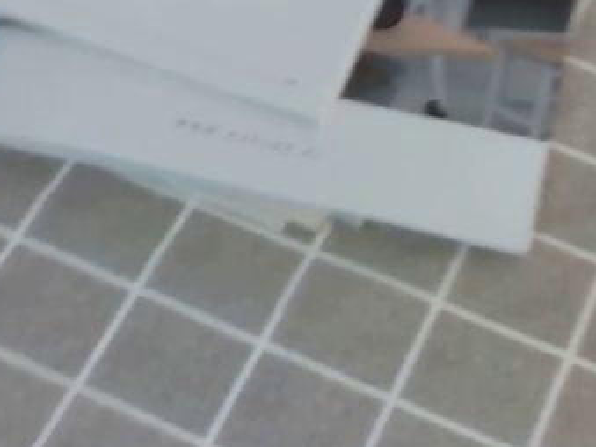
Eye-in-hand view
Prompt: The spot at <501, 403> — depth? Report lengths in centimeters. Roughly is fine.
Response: 35

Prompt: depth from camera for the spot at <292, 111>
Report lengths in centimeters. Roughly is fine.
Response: 40

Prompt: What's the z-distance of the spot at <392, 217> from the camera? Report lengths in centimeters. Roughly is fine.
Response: 38

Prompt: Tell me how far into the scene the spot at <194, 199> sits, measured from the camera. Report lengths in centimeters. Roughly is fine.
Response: 39

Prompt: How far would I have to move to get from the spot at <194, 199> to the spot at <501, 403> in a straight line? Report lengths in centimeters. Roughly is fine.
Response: 13

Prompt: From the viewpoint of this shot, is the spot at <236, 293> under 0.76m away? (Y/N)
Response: Y

